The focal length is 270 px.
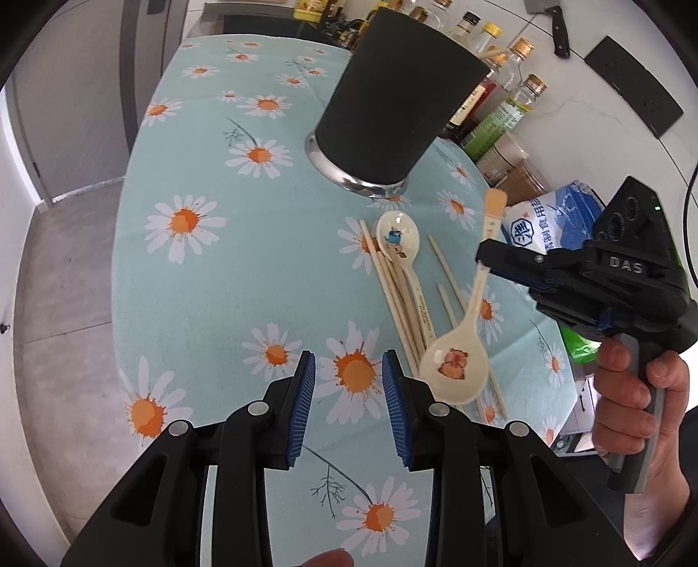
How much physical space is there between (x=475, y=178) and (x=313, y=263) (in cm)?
32.7

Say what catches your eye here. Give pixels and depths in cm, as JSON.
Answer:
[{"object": "black utensil holder", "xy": [392, 109], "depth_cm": 17.0}, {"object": "green packet", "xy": [575, 349], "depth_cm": 29.0}, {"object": "daisy tablecloth", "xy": [217, 282], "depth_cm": 15.8}, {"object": "cream spoon", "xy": [455, 366], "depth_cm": 15.4}, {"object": "blue-and-white bag", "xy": [550, 222], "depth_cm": 28.9}]

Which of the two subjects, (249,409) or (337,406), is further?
(337,406)

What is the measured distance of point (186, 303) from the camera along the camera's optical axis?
14.4 centimetres

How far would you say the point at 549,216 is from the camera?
28.7cm

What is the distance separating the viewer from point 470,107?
0.332 meters

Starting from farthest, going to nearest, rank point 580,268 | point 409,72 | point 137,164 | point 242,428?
point 137,164, point 409,72, point 580,268, point 242,428

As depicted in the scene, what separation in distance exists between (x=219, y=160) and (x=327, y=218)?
0.113 metres

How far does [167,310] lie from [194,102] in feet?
0.831

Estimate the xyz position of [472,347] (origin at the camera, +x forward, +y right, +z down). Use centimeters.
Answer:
(15.5, 7.6, 3.5)

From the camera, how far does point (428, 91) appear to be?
15.1 cm

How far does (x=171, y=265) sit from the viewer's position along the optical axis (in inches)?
5.83

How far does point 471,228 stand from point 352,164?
6.57 inches

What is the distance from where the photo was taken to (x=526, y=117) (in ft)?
1.032

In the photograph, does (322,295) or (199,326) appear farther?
(322,295)

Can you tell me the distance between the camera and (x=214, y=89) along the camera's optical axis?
9.32 inches

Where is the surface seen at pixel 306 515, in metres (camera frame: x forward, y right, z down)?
(0.118, -0.026, 0.133)

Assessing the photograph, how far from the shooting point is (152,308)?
5.23 inches
